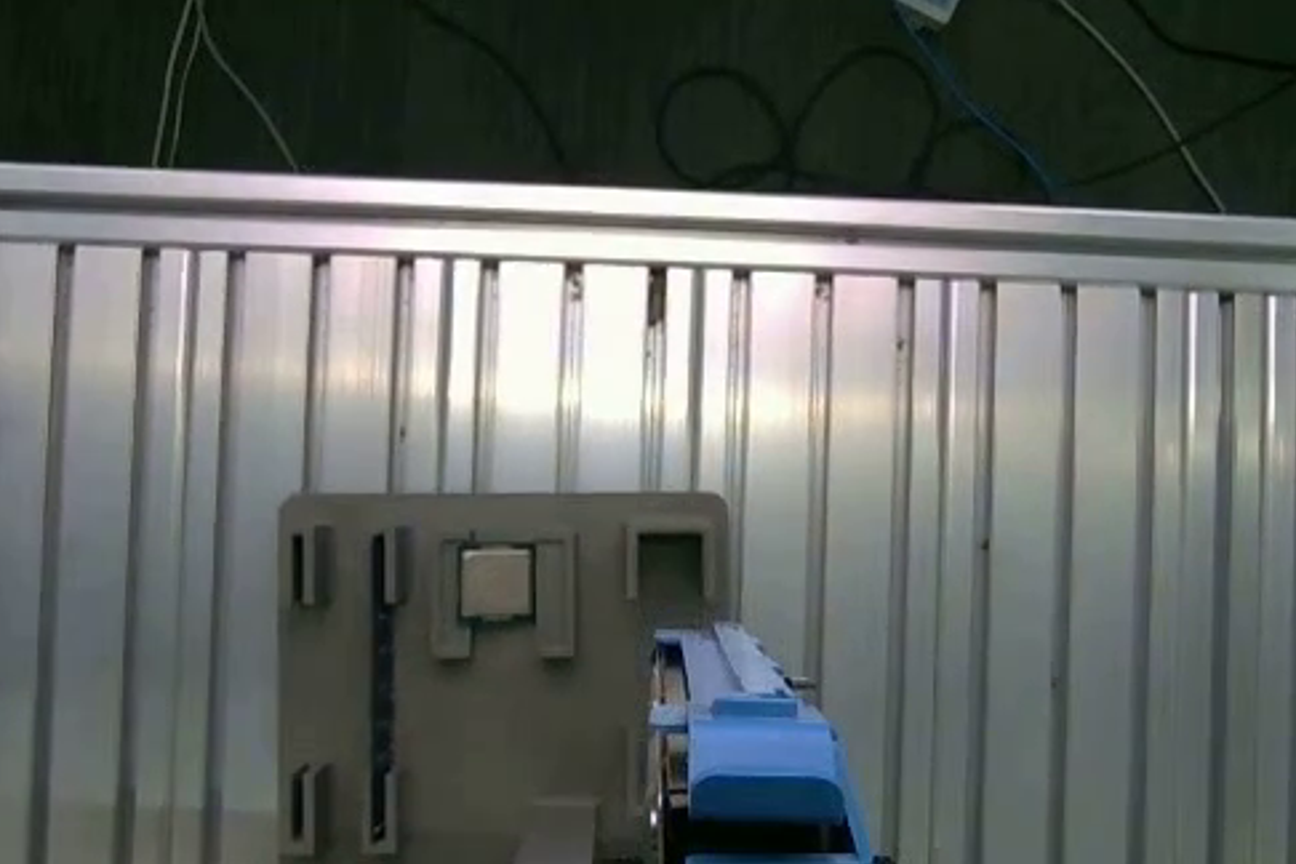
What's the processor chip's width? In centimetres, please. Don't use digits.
three centimetres
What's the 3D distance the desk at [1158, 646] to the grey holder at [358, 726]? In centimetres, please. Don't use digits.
thirty-eight centimetres
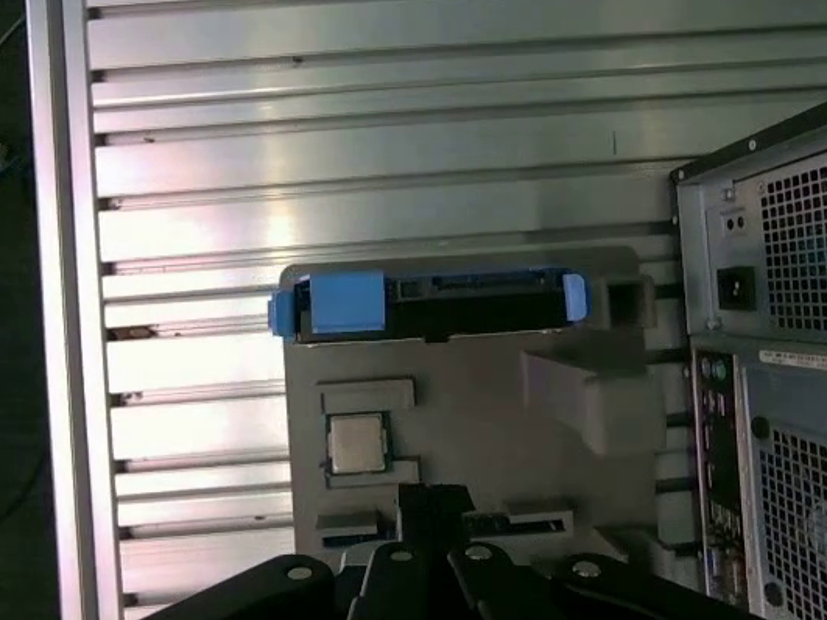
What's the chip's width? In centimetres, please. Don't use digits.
three centimetres
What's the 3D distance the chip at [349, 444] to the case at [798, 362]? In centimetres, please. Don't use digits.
twenty-three centimetres
